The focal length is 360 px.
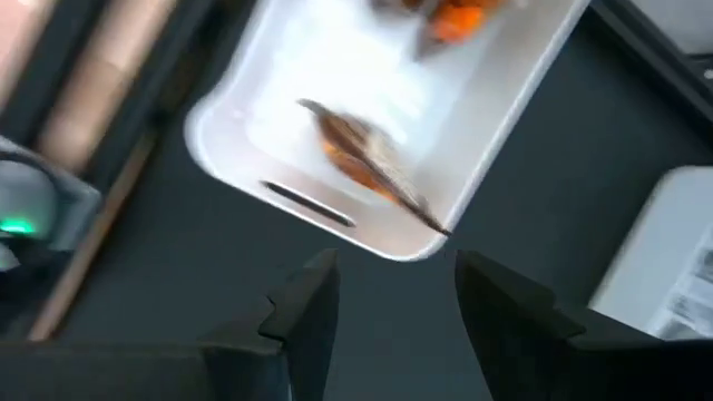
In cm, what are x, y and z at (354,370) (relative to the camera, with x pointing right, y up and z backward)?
(-0.4, -13.9, -30.0)

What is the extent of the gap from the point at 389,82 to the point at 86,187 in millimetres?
209

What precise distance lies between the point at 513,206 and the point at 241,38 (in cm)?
23.2

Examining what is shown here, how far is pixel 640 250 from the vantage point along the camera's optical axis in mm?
285

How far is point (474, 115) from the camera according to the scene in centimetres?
23.1

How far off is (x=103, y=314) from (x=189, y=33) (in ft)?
0.696

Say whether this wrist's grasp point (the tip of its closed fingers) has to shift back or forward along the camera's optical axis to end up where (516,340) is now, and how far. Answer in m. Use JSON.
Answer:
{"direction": "back", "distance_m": 0.039}

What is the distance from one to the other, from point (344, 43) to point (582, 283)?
27.1cm

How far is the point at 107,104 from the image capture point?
23.8 cm

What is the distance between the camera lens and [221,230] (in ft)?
0.862

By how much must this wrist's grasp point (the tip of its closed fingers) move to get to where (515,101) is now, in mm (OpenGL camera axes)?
(72, 73, -79)

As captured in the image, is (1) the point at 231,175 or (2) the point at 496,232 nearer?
(1) the point at 231,175

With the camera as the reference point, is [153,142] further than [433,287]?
No

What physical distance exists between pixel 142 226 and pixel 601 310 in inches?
14.43

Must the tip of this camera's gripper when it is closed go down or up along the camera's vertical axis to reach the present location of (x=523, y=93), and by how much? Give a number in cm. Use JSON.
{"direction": "up", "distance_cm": 7.7}

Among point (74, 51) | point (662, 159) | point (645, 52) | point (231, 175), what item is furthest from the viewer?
point (662, 159)

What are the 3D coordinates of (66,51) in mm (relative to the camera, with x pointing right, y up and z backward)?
(-175, 91, -213)

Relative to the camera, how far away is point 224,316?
10.94 inches

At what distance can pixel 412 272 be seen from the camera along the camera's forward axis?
0.938ft

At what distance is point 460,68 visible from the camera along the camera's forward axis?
0.830ft

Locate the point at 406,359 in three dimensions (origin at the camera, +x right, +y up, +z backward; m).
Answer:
(0.039, -0.131, -0.303)

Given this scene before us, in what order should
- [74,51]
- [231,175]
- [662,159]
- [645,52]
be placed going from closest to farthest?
[231,175] < [74,51] < [645,52] < [662,159]

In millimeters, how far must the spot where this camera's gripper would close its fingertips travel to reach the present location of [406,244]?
105

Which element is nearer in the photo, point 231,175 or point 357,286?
point 231,175

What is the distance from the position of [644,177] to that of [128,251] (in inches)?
15.76

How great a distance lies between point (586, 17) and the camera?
24.2 centimetres

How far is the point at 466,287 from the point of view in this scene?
0.093m
